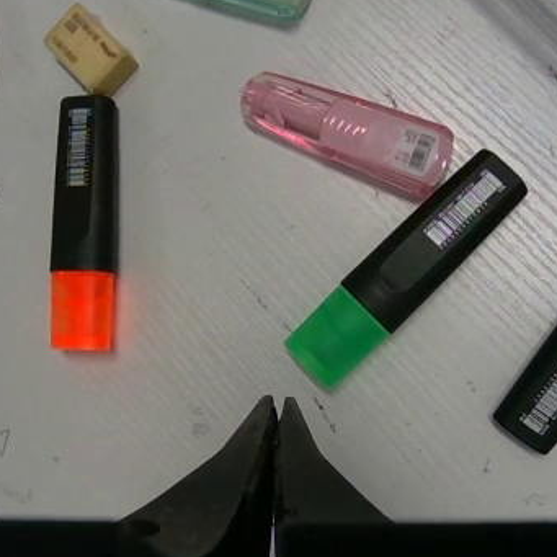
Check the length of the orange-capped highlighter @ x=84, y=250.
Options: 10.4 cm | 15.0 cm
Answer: 10.4 cm
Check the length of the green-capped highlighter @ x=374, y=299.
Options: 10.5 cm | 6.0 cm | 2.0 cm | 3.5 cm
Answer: 10.5 cm
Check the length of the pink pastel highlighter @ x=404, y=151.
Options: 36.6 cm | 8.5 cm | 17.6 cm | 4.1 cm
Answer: 8.5 cm
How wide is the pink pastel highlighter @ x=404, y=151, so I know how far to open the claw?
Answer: 2.4 cm
